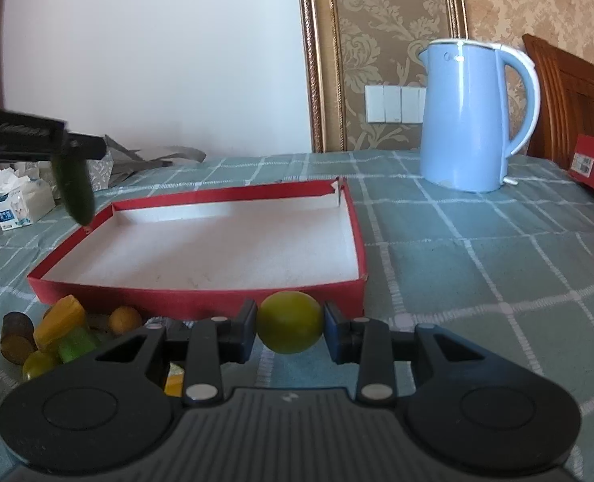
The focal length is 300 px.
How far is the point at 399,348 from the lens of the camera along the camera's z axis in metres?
0.086

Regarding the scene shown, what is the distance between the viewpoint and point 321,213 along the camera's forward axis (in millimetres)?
339

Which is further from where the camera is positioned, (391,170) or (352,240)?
(391,170)

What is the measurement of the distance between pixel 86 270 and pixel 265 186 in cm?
23.1

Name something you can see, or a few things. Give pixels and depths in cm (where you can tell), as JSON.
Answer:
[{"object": "light blue kettle", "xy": [472, 120], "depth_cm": 35.7}, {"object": "tissue pack", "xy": [17, 203]}, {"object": "round yellow-green fruit", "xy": [290, 327], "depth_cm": 12.1}, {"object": "green checked cloth", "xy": [478, 268], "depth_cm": 23.4}]

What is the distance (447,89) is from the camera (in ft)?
1.190

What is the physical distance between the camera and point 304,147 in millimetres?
777

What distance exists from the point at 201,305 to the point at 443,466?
0.590 ft

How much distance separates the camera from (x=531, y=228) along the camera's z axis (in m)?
0.281

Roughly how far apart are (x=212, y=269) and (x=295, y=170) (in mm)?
300

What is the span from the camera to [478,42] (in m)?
0.301

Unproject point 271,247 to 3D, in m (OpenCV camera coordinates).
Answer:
(-0.024, 0.006, 0.287)

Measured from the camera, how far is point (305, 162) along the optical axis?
0.563 m

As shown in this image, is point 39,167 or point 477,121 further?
point 39,167

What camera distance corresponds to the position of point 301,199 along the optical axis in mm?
350

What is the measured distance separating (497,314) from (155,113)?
0.900m

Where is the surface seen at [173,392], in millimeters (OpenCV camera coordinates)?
(-55, 69, 114)

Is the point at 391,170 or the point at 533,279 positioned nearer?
the point at 533,279
